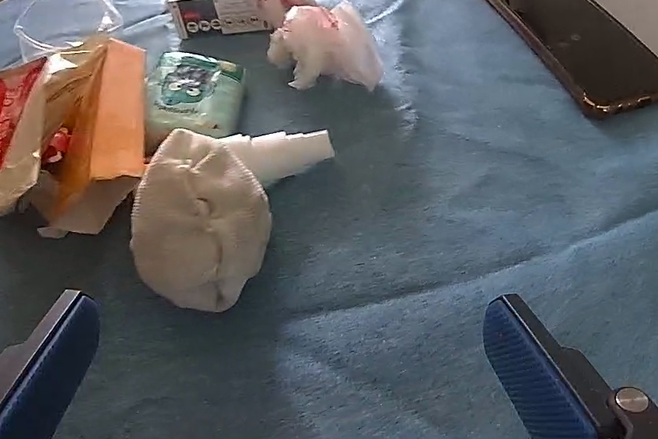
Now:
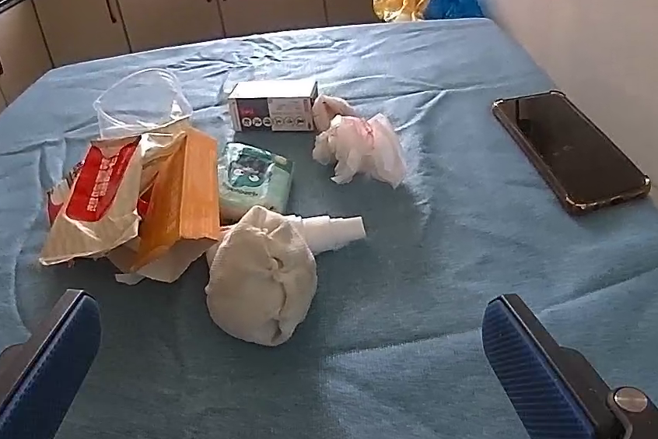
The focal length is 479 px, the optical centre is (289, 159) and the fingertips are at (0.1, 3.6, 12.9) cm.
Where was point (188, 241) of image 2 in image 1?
[103, 183]
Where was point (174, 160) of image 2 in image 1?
[94, 82]
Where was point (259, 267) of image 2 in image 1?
[183, 214]
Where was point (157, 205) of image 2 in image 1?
[77, 140]
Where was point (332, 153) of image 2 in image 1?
[289, 53]
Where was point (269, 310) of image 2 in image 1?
[203, 270]
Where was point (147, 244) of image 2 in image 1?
[64, 190]
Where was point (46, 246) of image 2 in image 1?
out of view
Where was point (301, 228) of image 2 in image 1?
[246, 152]
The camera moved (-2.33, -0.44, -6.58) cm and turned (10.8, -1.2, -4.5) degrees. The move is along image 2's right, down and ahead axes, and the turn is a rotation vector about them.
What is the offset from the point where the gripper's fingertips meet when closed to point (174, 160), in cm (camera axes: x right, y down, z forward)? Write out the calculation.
Same point in image 1: (94, 82)
Lens distortion: too large to triangulate
Depth ≈ 31.5 cm
Right of the camera = (x - centre x) × depth / focal length = (174 - 289) × 31.5 / 479 = -7.6 cm
Down from the camera = (y - centre y) × depth / focal length = (160 - 159) × 31.5 / 479 = 0.1 cm
Offset = (right, down, depth) - fingertips = (-7.6, 0.1, 31.5) - (0.1, 3.6, 12.9) = (-7.7, -3.5, 18.6) cm
Between the fingers? no
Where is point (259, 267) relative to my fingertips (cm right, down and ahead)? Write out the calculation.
Same point in image 1: (183, 214)
Lens distortion: small
Without the rotation = (183, 214) rotated by (-10.8, 1.2, 4.5) degrees = (182, 299)
Disparity in x = 182 - 259 = -77 px
Pixels from centre = 182 - 289 = -107 px
Depth = (focal length × move right - pixels from centre × move ahead) / disparity = (479 × (-2.33) - (-107) × (-6.58)) / (-77) = (-1116.07 - 704.06) / (-77) = -1820.13 / (-77) = 23.6 cm
Right of the camera = (x - centre x) × depth / focal length = (259 - 289) × 23.6 / 479 = -1.5 cm
Down from the camera = (y - centre y) × depth / focal length = (267 - 159) × 23.6 / 479 = 5.3 cm
Offset = (right, down, depth) - fingertips = (-1.5, 5.3, 23.6) - (0.1, 3.6, 12.9) = (-1.6, 1.7, 10.7) cm
Between the fingers? no
